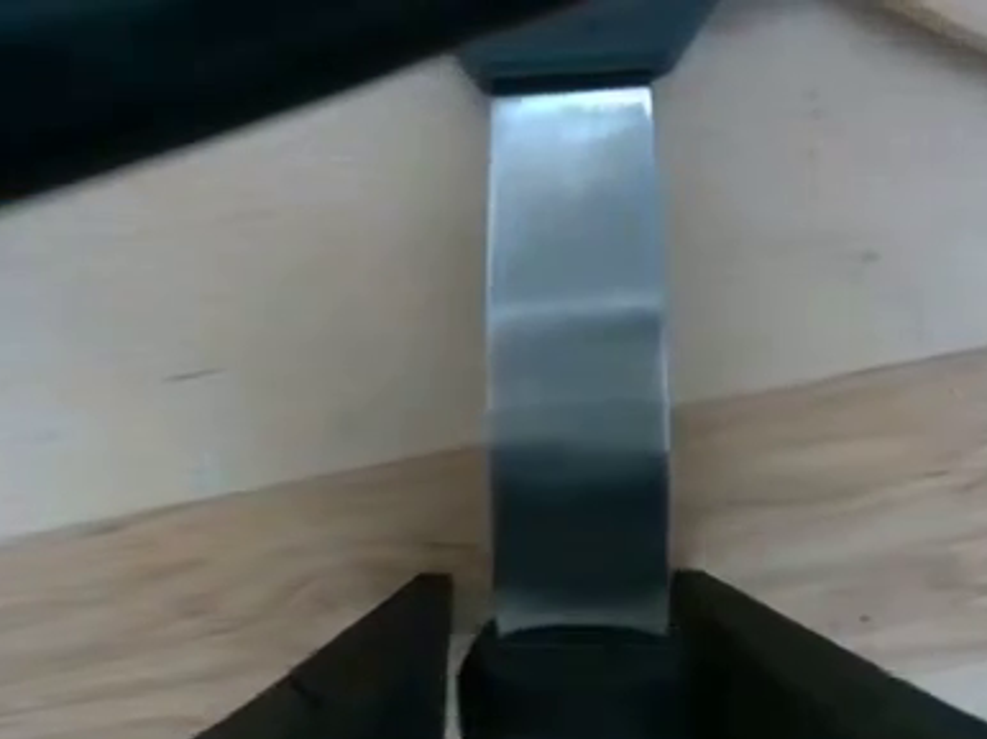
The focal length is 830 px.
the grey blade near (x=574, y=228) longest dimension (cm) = 5.0
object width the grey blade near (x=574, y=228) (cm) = 1.7
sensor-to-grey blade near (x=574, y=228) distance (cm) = 7.7
